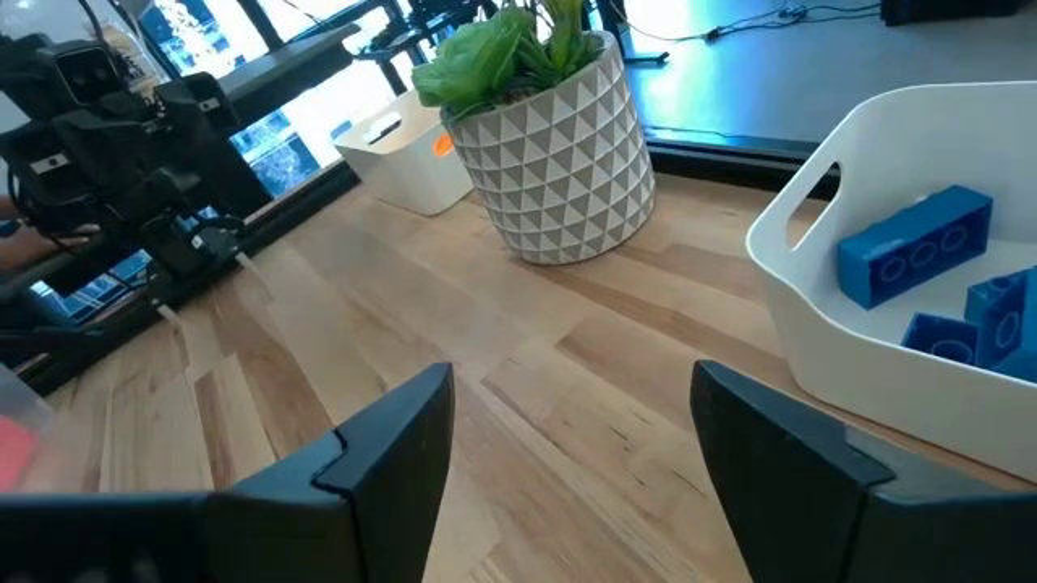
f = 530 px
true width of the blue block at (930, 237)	3.6 cm
